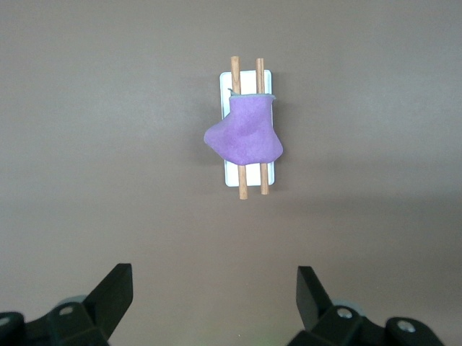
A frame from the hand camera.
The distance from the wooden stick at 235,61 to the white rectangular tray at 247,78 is 4.9 in.
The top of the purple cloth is 5.7 in above the work surface.
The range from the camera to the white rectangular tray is 22.7 in.
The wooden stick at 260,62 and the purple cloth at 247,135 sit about 5.1 in from each other.
